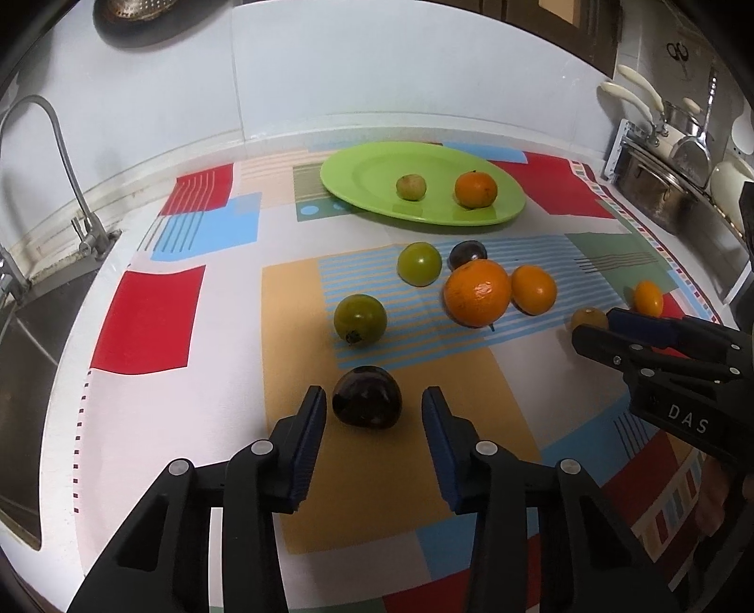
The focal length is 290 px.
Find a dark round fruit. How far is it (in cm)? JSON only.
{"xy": [367, 399], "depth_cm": 11.4}
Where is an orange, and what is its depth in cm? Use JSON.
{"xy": [477, 290], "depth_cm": 14.5}
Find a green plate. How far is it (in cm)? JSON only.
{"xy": [362, 175], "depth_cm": 28.5}
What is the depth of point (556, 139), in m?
0.388
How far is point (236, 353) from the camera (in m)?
0.151
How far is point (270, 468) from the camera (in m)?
0.070
